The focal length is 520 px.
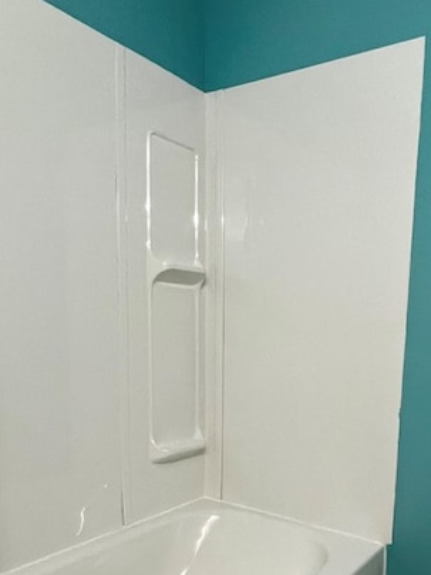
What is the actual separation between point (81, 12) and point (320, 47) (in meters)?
0.74

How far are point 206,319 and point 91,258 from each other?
557mm

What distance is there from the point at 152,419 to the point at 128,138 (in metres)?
0.92

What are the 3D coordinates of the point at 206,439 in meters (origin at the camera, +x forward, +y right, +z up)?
(2.03, -0.03, -0.62)

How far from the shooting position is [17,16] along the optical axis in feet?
5.14

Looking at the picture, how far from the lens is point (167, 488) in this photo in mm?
1865

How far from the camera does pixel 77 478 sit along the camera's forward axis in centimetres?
158

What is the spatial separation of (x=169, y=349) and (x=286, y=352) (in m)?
0.43

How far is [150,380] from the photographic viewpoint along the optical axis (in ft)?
6.01

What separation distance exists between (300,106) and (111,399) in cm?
117

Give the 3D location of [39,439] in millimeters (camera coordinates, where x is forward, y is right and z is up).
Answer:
(1503, -508, -451)

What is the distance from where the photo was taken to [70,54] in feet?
5.51

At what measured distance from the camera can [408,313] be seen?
1594 millimetres

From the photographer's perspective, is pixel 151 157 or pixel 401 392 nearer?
pixel 401 392

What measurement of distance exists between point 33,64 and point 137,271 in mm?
605

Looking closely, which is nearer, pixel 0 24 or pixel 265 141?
pixel 0 24

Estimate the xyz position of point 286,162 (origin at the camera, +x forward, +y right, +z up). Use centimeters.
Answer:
(191, 26, 40)

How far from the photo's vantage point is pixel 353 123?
5.79 feet

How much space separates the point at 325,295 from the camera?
1777 millimetres

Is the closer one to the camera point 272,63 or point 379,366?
point 379,366

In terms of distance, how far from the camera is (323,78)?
1847 millimetres
